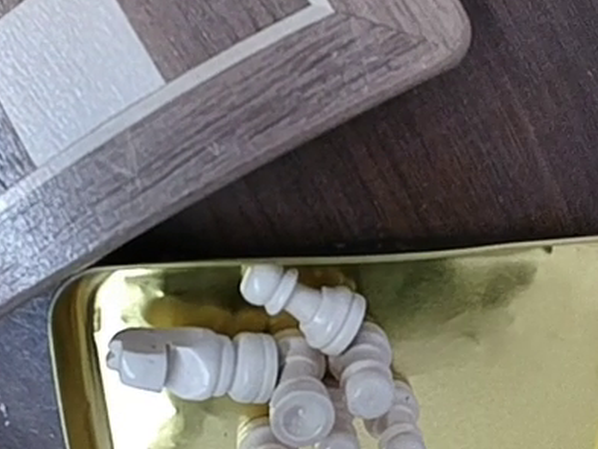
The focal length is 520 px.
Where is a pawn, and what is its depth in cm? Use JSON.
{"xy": [330, 312], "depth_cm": 11.5}
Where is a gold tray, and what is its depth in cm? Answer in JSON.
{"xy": [536, 349], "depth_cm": 12.8}
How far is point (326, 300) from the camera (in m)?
0.12
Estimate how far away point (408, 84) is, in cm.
8.6
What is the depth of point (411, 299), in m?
0.12
